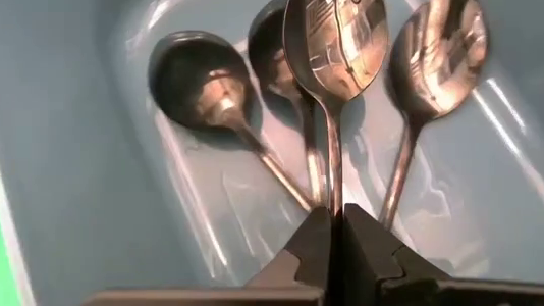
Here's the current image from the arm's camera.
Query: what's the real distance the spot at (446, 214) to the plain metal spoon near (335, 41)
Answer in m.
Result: 0.09 m
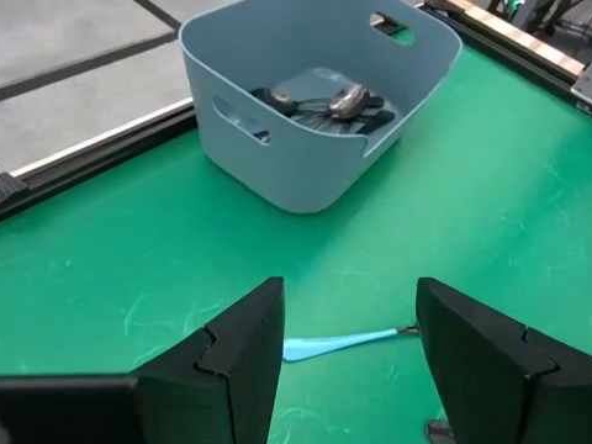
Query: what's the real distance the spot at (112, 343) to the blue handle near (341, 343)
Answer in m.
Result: 0.16 m
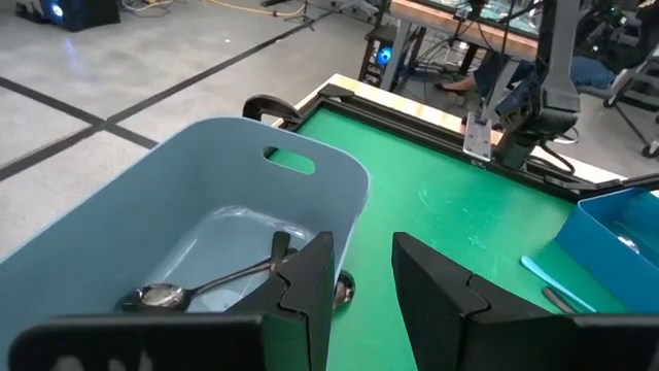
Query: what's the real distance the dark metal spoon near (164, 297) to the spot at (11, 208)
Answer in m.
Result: 1.45 m
